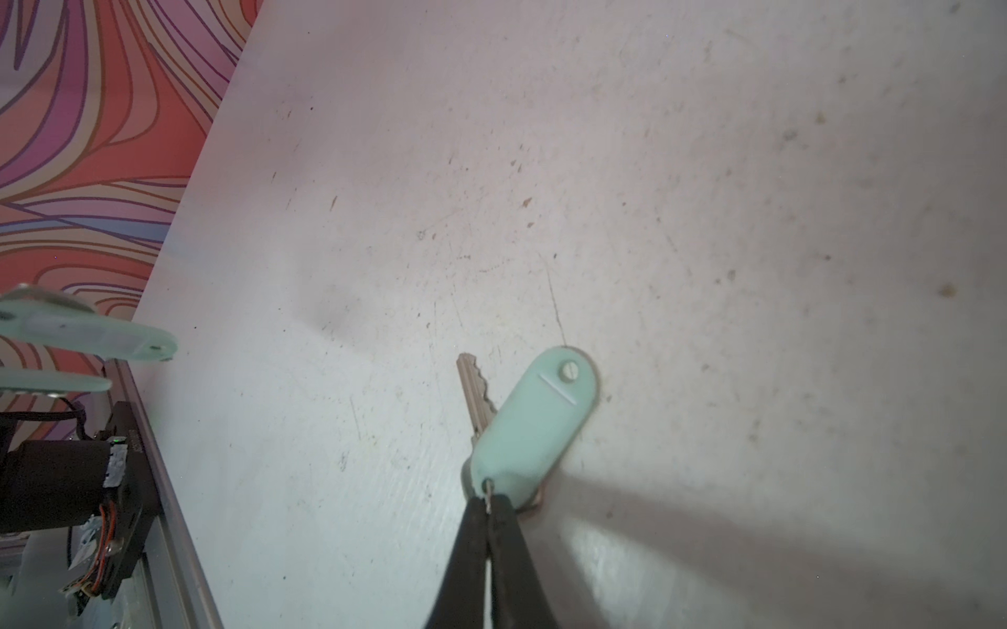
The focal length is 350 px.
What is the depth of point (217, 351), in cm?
27.3
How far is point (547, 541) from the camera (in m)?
0.097
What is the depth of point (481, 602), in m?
0.061
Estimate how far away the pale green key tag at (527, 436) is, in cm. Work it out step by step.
Real size ≈ 4.4 cm
Opposite edges: (493, 485), (584, 355)
Apparent size = √((584 - 493)² + (485 - 355)²) = 159 px
Distance = focal length × real size / apparent size = 350 × 4.4 / 159 = 9.7 cm
